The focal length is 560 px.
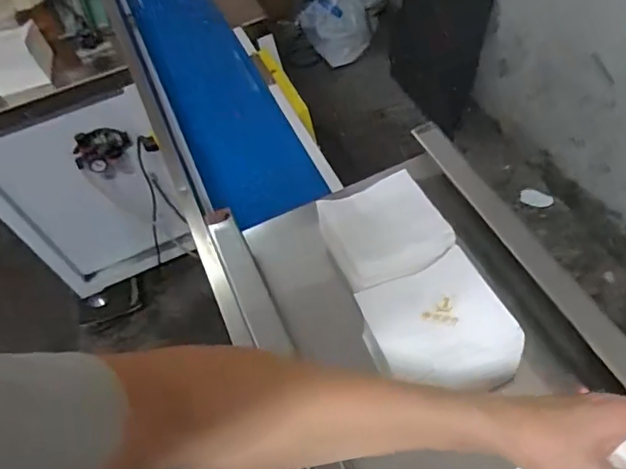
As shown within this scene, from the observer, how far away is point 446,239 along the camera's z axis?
558 mm

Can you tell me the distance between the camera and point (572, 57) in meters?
1.63

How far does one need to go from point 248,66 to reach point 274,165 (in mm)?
238

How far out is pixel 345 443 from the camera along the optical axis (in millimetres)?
368

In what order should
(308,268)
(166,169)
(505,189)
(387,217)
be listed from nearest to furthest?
1. (387,217)
2. (308,268)
3. (166,169)
4. (505,189)

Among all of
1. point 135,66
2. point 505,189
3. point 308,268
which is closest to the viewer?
point 308,268

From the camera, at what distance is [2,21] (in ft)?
5.41

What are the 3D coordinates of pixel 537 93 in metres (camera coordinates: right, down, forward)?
(0.748, -0.463, 1.800)

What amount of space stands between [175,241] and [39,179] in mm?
373

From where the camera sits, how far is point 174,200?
165.0cm

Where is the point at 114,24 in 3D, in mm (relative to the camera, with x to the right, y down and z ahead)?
(-469, -506, 1509)

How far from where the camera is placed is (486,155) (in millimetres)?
1976

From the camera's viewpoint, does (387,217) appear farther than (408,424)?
Yes

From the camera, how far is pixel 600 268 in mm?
1587

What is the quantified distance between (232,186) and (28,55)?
20.69 inches

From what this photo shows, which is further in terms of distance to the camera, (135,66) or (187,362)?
(135,66)

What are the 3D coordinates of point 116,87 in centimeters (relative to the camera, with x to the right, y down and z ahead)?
(-44.6, -33.8, 143.8)

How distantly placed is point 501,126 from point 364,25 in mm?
885

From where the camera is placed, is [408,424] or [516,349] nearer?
[408,424]

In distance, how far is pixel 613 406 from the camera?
35.0 cm

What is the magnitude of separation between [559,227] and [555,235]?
2.9 centimetres

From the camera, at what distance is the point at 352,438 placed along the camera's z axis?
36.6 cm

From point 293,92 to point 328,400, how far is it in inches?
42.70
